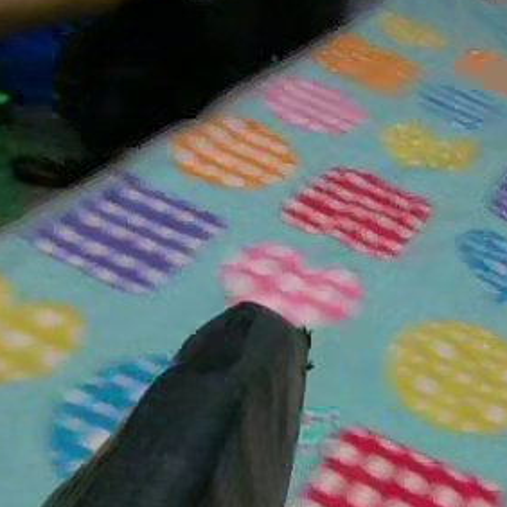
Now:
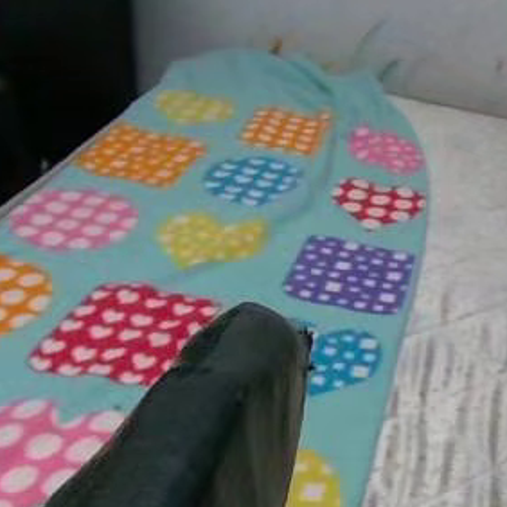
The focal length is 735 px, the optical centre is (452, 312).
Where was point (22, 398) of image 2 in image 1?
[275, 241]
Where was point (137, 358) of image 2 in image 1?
[366, 233]
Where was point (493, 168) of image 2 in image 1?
out of view
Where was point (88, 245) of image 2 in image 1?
[326, 131]
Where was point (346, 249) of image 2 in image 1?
out of view
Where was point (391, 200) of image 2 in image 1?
out of view
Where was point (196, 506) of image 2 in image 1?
on the gripper
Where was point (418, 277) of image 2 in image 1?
out of view
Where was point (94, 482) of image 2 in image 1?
on the gripper
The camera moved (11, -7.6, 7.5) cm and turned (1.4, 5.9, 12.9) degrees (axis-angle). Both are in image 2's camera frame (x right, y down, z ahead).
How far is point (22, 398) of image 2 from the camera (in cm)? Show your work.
In image 1: (275, 241)
Lens distortion: small
Without the rotation = (275, 241) rotated by (-1.4, -5.9, -12.9) degrees = (184, 308)
Shift in x = 184 − 22 = 162 px
Pixels from centre = 184 − 452 = -268 px
Depth = (focal length × move right − pixels from centre × move ahead) ÷ shift = (735 × 11 − (-268) × 7.5) ÷ 162 = (8085 − (-2010)) ÷ 162 = 10095 ÷ 162 = 62.3 cm
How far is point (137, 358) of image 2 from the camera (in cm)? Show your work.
In image 1: (366, 233)
Lens distortion: small
Without the rotation = (366, 233) rotated by (-1.4, -5.9, -12.9) degrees = (275, 280)
Shift in x = 275 − 137 = 138 px
Pixels from centre = 275 − 452 = -177 px
Depth = (focal length × move right − pixels from centre × move ahead) ÷ shift = (735 × 11 − (-177) × 7.5) ÷ 138 = (8085 − (-1327.5)) ÷ 138 = 9412.5 ÷ 138 = 68.2 cm
